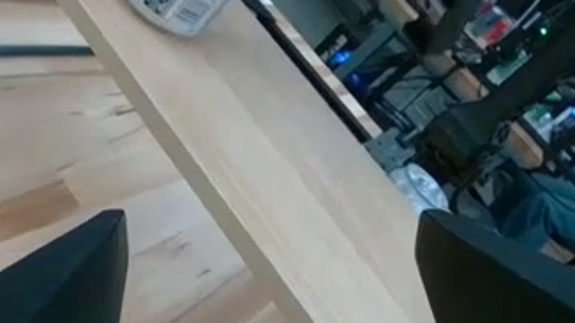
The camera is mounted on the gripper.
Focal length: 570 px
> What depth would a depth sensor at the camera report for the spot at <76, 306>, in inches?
Around 3.0 in.
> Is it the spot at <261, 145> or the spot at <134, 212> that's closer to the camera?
The spot at <261, 145>, by the look of it.
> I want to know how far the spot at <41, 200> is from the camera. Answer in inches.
Close to 15.5 in.
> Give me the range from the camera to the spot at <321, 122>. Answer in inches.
I'd estimate 16.8 in.
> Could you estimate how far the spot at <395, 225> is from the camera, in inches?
The spot at <395, 225> sits about 15.8 in away.
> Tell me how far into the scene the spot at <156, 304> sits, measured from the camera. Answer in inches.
Its depth is about 16.0 in.
